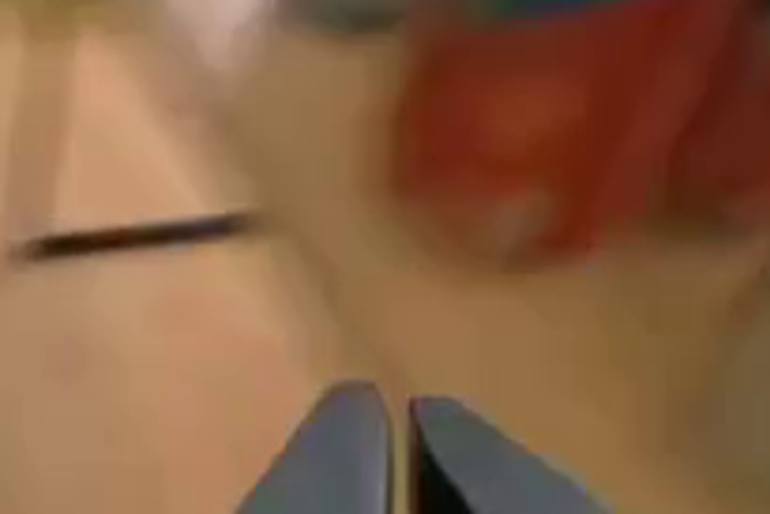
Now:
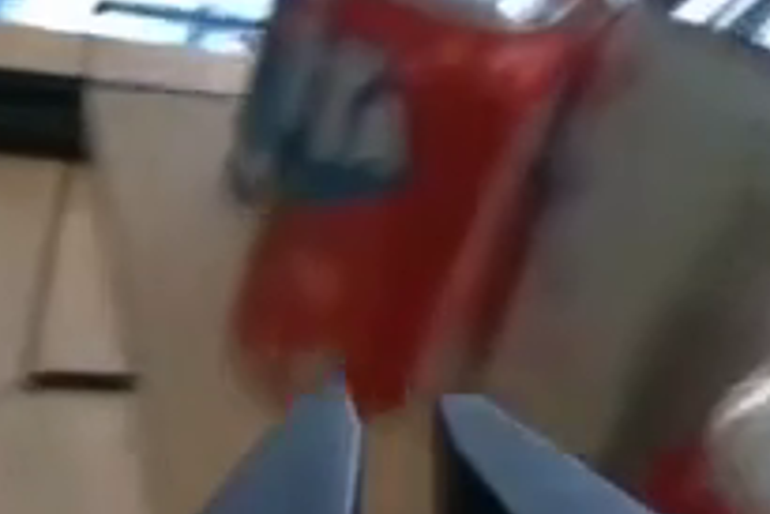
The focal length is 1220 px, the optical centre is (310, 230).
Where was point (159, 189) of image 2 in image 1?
[211, 16]
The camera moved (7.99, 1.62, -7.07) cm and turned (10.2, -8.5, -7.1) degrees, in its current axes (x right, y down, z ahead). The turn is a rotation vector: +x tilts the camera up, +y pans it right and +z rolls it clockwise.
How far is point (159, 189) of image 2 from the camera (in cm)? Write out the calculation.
In image 1: (211, 16)
Lens distortion: small
With the camera's turn undone = (211, 16) rotated by (-10.2, 8.5, 7.1) degrees = (406, 236)
Disparity in x = 406 - 159 = 247 px
Pixels from centre = 406 - 310 = 96 px
Depth = (focal length × move right - pixels from centre × move ahead) / disparity = (1220 × 7.99 - 96 × (-7.07)) / 247 = (9747.8 - (-678.72)) / 247 = 10426.52 / 247 = 42.2 cm
